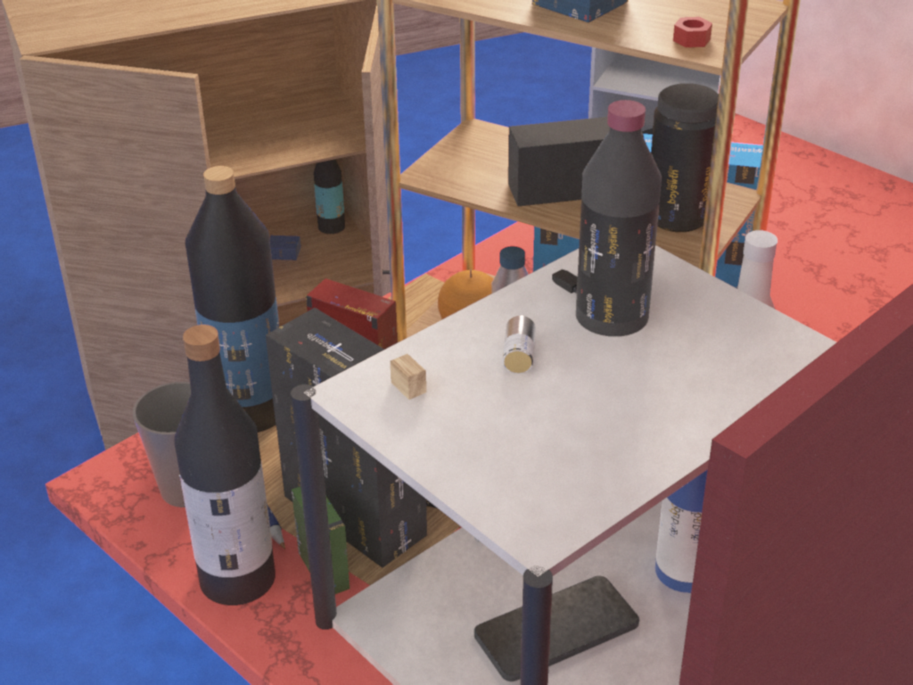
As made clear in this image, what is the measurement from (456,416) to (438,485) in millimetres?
83

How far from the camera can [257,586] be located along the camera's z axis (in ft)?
4.36

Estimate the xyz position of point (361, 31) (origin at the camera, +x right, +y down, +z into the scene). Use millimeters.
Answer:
(-182, -596, 2615)

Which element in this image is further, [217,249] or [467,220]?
[467,220]

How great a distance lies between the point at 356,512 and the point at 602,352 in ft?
1.07

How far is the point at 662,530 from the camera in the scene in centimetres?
130.5

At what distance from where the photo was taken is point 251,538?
1.29m

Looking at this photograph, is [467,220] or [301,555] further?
[467,220]

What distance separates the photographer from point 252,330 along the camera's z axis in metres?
1.46

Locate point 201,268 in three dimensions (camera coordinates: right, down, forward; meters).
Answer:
(-0.264, -0.076, 1.410)

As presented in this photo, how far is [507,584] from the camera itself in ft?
4.38

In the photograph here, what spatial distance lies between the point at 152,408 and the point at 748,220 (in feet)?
2.45

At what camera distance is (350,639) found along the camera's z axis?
1286 mm

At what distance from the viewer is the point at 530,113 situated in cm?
409.1

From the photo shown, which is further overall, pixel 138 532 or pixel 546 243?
pixel 546 243

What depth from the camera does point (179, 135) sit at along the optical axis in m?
2.28

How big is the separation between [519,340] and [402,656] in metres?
0.33
